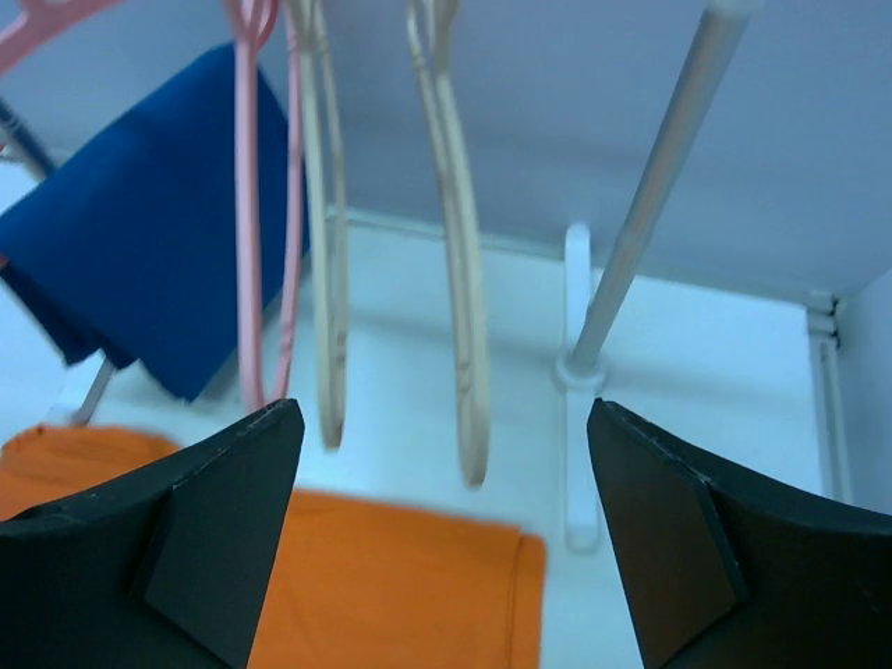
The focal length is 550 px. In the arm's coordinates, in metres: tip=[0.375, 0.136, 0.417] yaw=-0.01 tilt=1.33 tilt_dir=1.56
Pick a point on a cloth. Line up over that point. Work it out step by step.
Cloth: pixel (382, 586)
Where the gripper would land: (442, 555)
Offset right in the image ≈ -0.054 m
Offset up in the image ≈ -0.027 m
Image right, in the arm's axes = (cos(yaw), sin(yaw)) = (cos(-0.01), sin(-0.01)) = (1.000, -0.010)
Image up, in the arm's axes = (-sin(yaw), cos(yaw)) = (0.010, 1.000)
Move = offset right · image right + offset up · image up = -0.054 · (1.000, -0.010) + (-0.027) · (0.010, 1.000) = (-0.054, -0.026) m
Goal = tip + move = (0.375, 0.136) + (-0.054, -0.026) = (0.321, 0.110) m
Length of the move = √((-0.054)² + (-0.026)²) = 0.060 m
Lined up before the move (within 0.02 m)? 0.060 ≥ 0.02, so no
